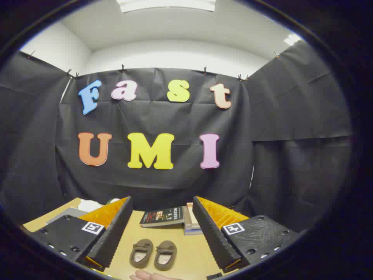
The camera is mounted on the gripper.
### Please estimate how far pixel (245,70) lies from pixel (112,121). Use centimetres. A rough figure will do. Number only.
156

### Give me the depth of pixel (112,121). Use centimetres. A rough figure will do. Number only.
87

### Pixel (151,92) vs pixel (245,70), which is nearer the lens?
pixel (151,92)

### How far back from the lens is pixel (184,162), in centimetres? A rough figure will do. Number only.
93

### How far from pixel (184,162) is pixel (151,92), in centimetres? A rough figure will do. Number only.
71

